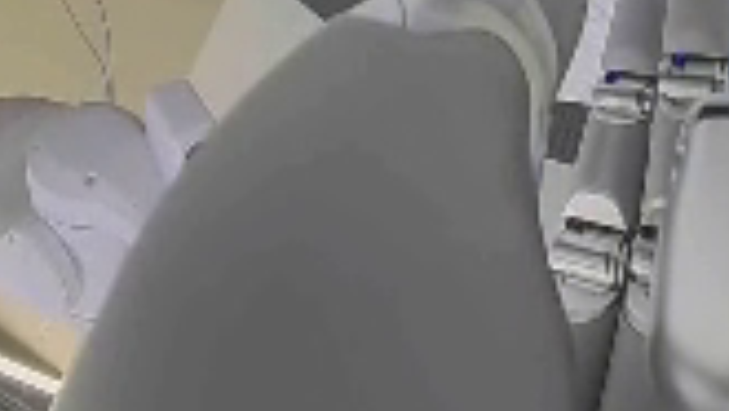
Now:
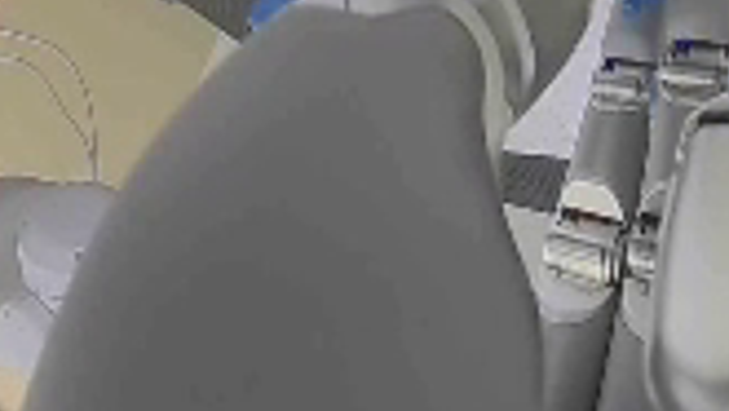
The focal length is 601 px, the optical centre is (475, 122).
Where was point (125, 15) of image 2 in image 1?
out of view
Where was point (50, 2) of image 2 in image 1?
out of view
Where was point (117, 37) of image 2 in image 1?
out of view
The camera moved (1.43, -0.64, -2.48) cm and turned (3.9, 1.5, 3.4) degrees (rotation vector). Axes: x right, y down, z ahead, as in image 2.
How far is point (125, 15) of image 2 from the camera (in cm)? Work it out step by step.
Same point in image 1: out of view, so can't triangulate
Estimated depth ≈ 205.1 cm
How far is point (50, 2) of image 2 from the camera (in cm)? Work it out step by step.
Same point in image 1: out of view, so can't triangulate
Estimated depth ≈ 194.5 cm
